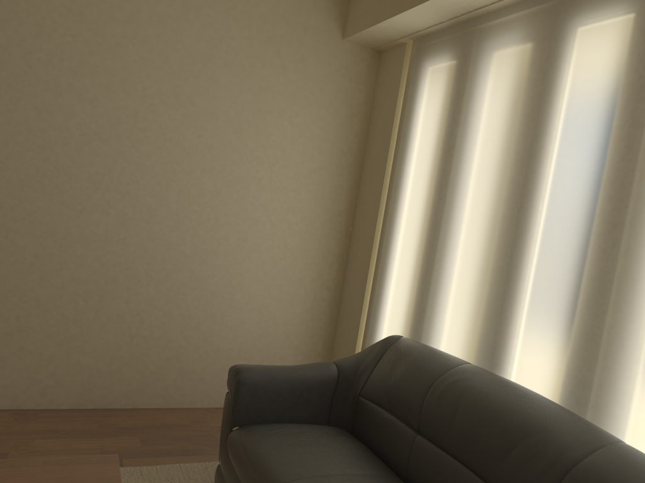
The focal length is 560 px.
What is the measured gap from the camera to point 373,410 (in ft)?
8.52

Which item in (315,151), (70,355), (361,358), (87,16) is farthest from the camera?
(315,151)

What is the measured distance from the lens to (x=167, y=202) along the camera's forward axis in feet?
11.4

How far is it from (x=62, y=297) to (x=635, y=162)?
304cm

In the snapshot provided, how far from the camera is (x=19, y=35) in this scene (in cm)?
306

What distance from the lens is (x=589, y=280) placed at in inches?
83.8

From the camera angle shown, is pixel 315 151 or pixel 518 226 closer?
pixel 518 226

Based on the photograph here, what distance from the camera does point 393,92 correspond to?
12.1ft

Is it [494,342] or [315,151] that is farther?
[315,151]

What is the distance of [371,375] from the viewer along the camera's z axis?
2735 mm

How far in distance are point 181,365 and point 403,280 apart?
1.56 meters

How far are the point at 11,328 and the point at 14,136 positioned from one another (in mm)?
1102

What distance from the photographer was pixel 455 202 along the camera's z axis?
2.94m

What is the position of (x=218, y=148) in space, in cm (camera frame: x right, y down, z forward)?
(-66, -59, 357)

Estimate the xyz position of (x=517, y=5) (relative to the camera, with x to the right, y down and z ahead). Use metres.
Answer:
(0.93, -1.13, 2.67)

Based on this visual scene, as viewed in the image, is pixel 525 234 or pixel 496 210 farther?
pixel 496 210

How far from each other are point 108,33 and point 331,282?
214cm

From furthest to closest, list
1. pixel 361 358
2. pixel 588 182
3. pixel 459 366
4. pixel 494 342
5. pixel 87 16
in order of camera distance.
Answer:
1. pixel 87 16
2. pixel 361 358
3. pixel 494 342
4. pixel 459 366
5. pixel 588 182

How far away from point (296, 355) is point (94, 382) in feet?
4.37

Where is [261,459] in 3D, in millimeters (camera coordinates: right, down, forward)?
(-245, 878, 2248)

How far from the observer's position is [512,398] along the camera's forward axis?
2032mm

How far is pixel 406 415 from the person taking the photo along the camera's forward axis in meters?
2.38

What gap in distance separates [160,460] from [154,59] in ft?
7.53
